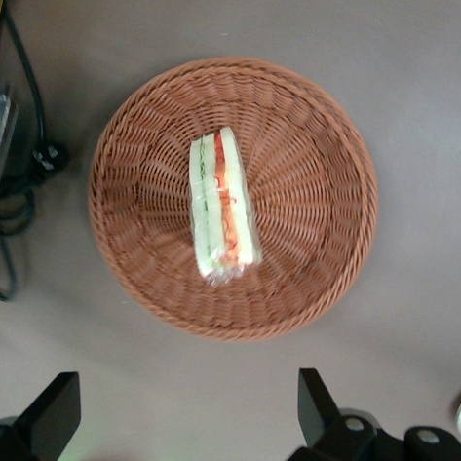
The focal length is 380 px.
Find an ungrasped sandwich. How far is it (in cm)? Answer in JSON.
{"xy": [221, 209], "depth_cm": 33.4}
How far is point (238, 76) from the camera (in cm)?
34.5
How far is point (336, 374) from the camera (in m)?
0.491
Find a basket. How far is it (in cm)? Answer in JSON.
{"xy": [319, 139], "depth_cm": 38.3}
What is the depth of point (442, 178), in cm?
40.5
